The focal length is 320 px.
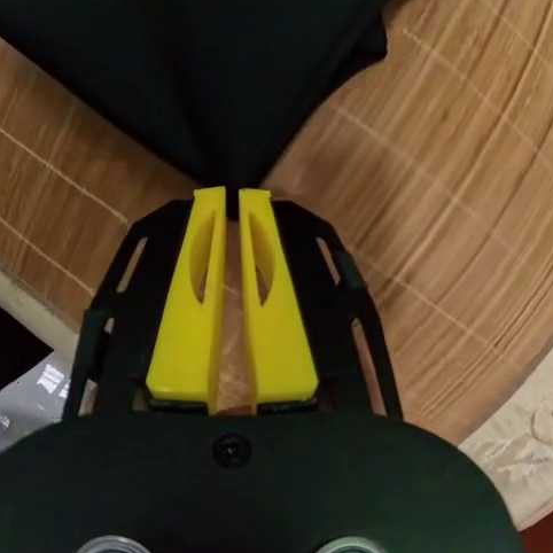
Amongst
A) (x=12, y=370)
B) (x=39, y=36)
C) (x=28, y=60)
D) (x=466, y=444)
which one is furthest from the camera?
(x=12, y=370)

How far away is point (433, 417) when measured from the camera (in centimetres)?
25.6

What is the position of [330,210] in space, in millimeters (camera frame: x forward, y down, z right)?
(188, -39, 33)

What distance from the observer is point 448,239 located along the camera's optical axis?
19.6 cm

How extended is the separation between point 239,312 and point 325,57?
16.4 cm

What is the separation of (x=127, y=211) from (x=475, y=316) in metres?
0.256

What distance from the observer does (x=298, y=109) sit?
0.491 ft

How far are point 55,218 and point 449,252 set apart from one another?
10.69 inches

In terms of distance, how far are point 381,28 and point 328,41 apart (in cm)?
3.7

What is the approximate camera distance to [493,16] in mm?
135

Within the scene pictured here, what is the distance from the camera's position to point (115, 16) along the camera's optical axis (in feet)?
0.391

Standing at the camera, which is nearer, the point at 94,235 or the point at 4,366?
the point at 94,235

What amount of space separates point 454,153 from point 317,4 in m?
0.121

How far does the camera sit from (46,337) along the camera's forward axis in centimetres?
23.2

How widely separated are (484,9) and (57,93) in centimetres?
29.1

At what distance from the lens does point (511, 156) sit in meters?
0.173

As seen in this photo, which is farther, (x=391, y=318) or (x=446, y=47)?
(x=391, y=318)

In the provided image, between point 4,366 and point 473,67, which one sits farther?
point 4,366

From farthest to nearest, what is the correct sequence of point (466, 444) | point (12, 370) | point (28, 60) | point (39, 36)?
point (12, 370)
point (466, 444)
point (28, 60)
point (39, 36)

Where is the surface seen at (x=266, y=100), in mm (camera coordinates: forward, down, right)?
(146, -89, -4)

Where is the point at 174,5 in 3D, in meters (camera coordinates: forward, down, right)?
(0.120, -0.139, -0.051)

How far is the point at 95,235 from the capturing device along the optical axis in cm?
19.3

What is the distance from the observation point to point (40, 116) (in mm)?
159
